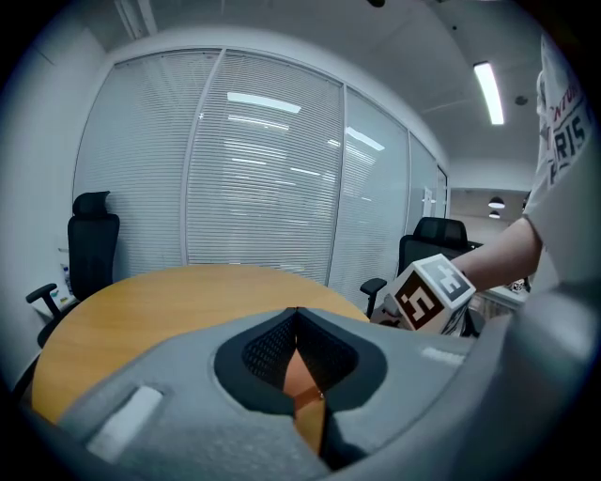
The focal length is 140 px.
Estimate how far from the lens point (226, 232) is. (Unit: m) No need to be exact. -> Along the camera's viewing axis, point (226, 232) is 0.87 m out.
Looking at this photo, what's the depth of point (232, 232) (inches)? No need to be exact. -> The camera sees point (232, 232) at a depth of 35 in.
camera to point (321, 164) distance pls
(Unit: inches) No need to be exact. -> Relative to the camera, point (321, 164) sits at a depth of 41 in.
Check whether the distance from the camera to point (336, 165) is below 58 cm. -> no
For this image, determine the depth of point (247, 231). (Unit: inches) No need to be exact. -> From the lens, point (247, 231) is about 36 in away.
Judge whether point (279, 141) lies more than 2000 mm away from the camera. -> no
